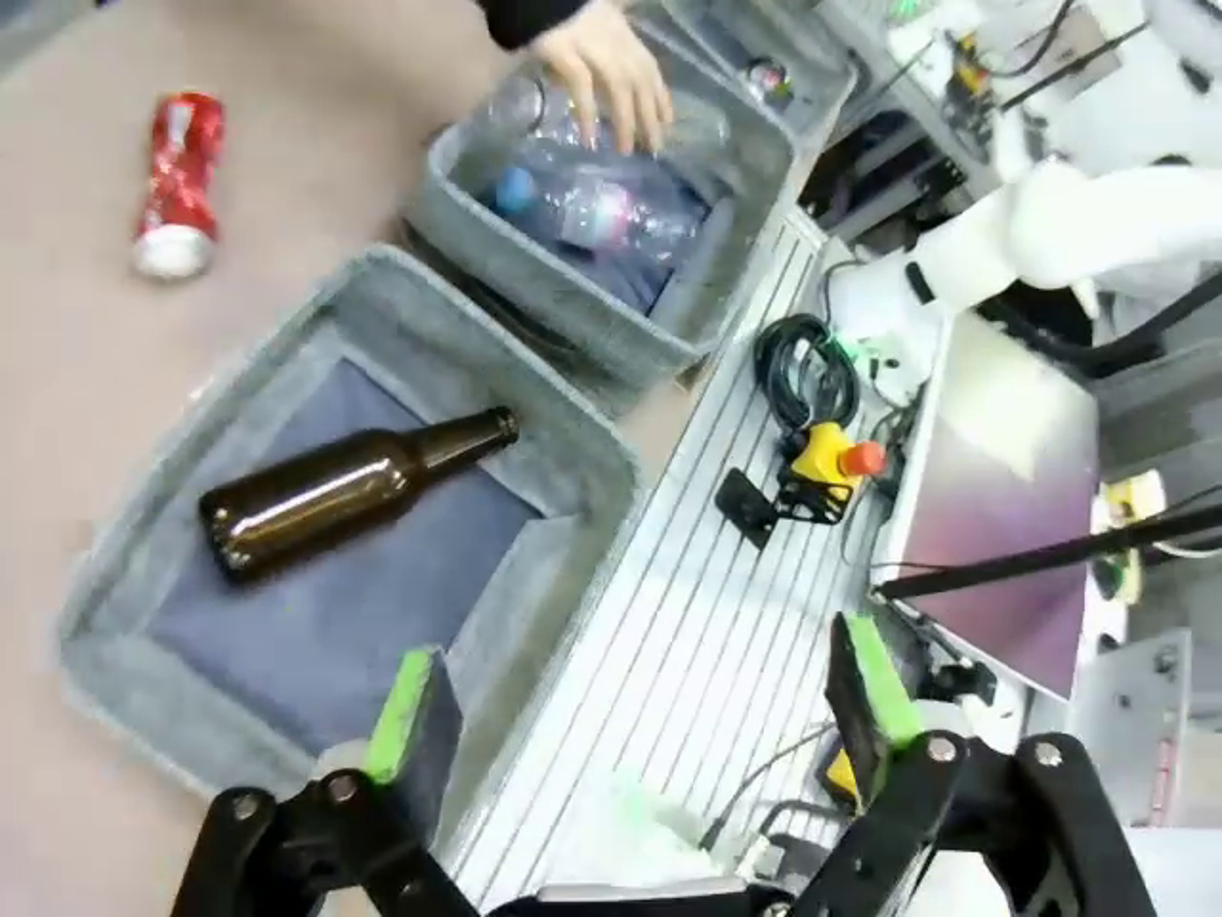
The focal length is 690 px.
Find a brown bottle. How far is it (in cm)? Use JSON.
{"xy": [291, 511], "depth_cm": 33.0}
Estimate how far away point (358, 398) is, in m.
0.41
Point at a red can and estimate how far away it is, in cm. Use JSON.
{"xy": [176, 234], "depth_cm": 32.1}
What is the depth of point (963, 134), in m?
1.60
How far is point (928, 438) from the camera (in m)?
0.92
